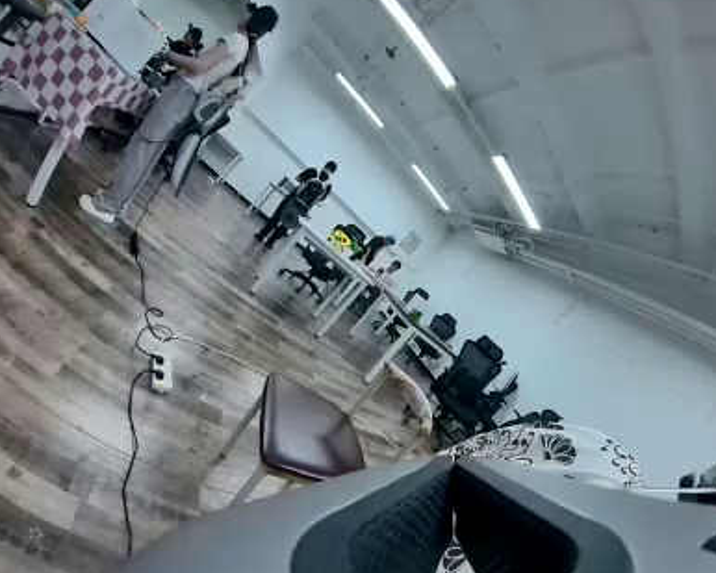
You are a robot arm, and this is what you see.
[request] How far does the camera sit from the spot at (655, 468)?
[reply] 137.7cm
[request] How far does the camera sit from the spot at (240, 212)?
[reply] 520.3cm
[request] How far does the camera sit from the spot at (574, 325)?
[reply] 317.5cm
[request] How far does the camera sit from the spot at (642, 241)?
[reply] 257.1cm
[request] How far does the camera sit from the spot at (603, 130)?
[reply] 219.4cm
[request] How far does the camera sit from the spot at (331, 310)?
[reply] 408.6cm
